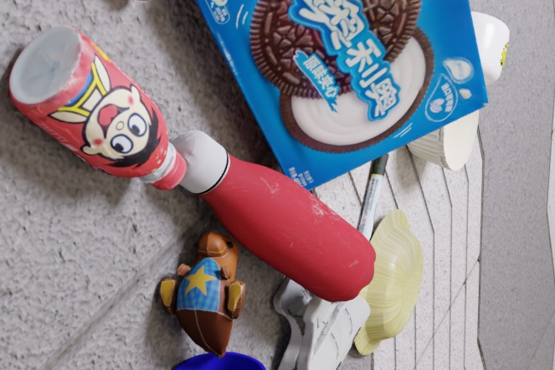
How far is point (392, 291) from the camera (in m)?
0.927
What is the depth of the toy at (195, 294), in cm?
64.4
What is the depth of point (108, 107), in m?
0.473
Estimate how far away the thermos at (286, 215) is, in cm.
65.7
